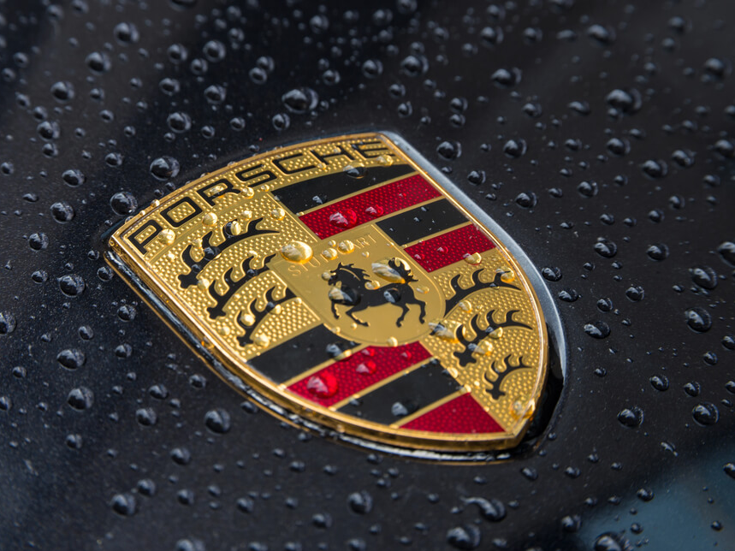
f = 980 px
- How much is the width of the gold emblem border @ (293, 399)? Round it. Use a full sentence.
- Width-wise, the gold emblem border @ (293, 399) comes in at 4cm.
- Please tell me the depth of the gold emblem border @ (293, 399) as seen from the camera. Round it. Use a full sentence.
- From where the picture was taken, the gold emblem border @ (293, 399) is about 15cm away.
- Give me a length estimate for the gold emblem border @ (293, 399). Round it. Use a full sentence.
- In real life, the gold emblem border @ (293, 399) is about 7cm long.
